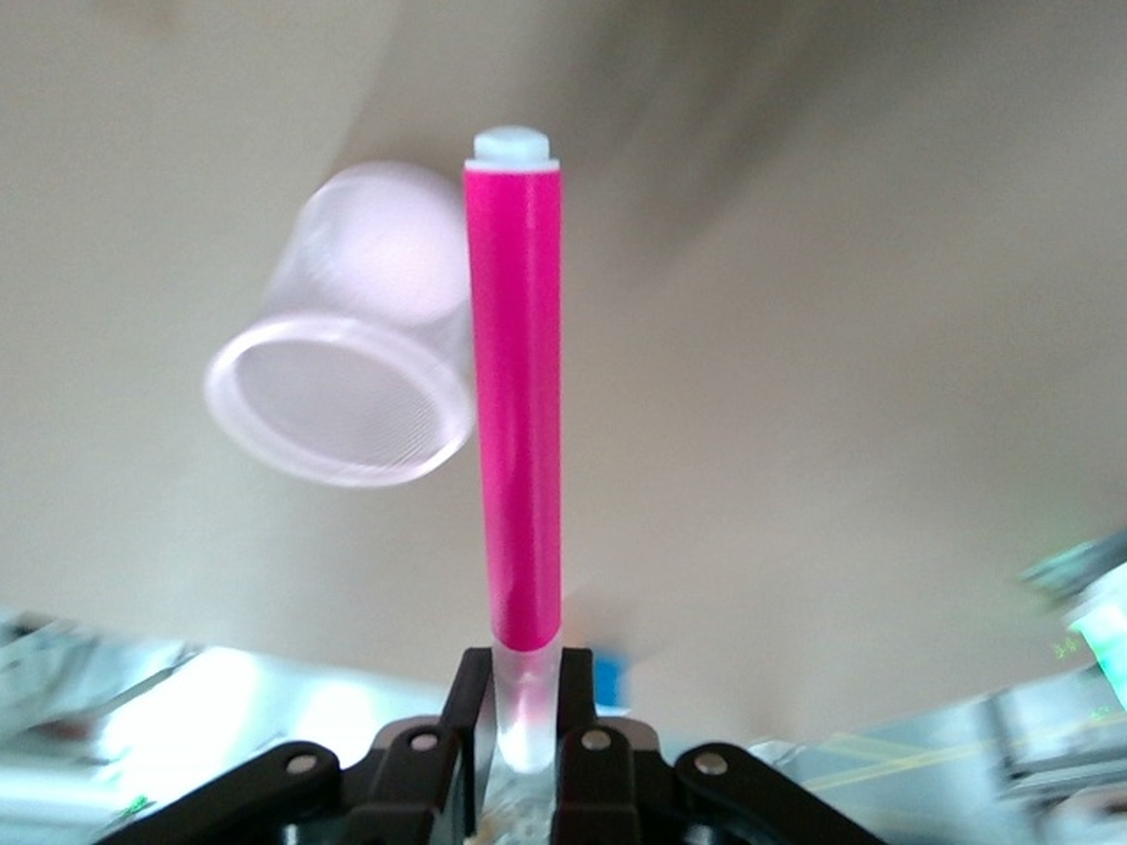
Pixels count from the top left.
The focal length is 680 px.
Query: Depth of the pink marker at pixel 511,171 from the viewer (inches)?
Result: 4.0
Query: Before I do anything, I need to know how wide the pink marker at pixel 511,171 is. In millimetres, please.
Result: 14
